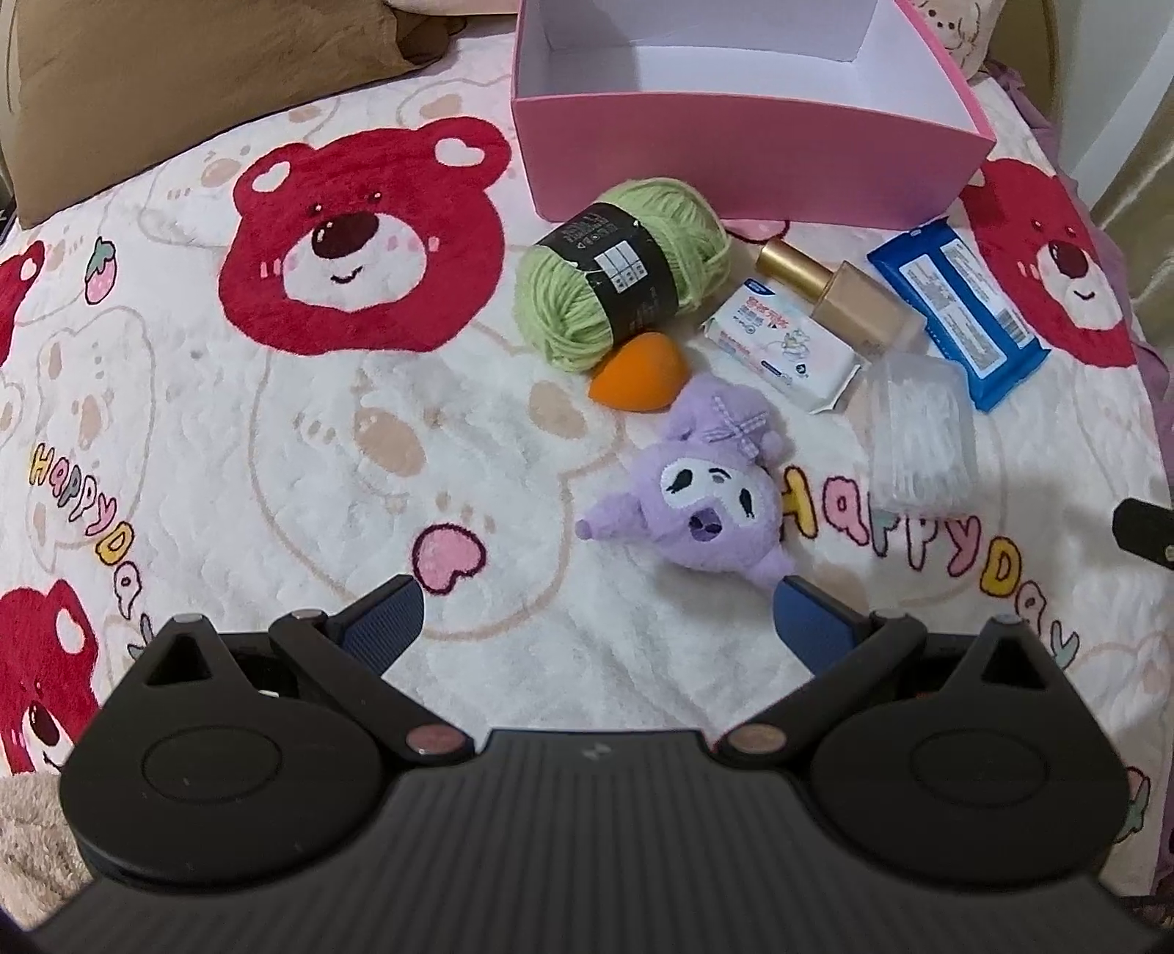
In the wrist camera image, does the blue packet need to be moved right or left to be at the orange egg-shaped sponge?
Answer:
left
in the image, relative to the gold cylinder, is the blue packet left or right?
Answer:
right
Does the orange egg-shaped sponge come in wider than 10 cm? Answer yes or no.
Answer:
no
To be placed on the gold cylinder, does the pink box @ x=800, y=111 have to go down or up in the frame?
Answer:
down
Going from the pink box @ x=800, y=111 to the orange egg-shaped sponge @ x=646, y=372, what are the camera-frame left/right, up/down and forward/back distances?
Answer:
7.4 cm left, 12.5 cm down, 5.3 cm forward
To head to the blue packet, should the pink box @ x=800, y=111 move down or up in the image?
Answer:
down
